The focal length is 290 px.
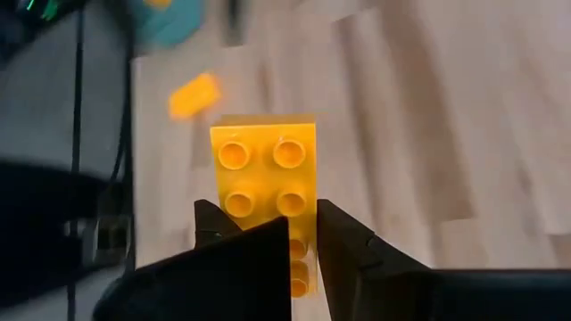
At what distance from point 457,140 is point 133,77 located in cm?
45.0

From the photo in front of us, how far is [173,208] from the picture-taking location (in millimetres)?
374

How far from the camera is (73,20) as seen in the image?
1.993ft

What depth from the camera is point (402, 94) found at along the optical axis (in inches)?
11.14

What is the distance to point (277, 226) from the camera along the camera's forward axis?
69 mm

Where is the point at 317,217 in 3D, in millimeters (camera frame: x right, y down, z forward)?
(8, 18, 92)

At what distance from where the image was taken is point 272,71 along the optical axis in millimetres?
346

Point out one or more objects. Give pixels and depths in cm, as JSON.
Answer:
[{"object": "yellow block", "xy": [266, 165], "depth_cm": 8.5}]

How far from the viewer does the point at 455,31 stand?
272 mm

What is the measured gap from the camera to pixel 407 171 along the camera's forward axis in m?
0.271

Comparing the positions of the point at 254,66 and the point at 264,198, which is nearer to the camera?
the point at 264,198

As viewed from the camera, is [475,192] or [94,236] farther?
[94,236]

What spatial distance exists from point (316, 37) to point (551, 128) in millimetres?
237

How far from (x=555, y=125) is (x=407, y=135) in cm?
11.2

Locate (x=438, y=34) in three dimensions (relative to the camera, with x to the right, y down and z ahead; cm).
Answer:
(14.3, -12.3, 27.8)

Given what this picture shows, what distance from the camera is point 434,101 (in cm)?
27.1

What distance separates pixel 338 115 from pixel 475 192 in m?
0.144

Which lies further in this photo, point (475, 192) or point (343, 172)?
point (343, 172)
